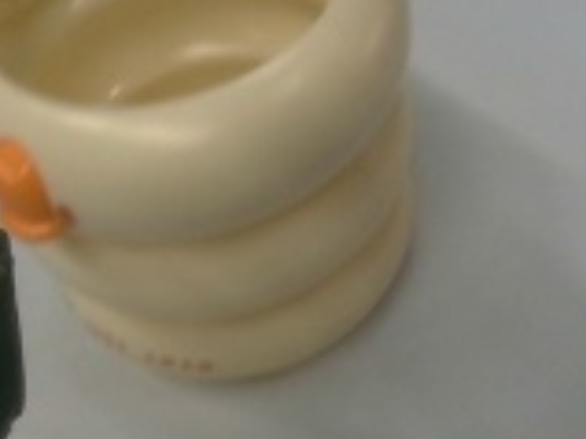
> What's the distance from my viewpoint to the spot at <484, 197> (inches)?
9.6
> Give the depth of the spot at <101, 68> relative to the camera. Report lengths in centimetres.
22.4
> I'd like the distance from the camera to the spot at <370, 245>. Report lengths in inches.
7.7
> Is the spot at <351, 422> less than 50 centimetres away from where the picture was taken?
Yes
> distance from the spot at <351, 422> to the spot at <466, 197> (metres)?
0.079
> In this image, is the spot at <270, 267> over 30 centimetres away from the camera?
No
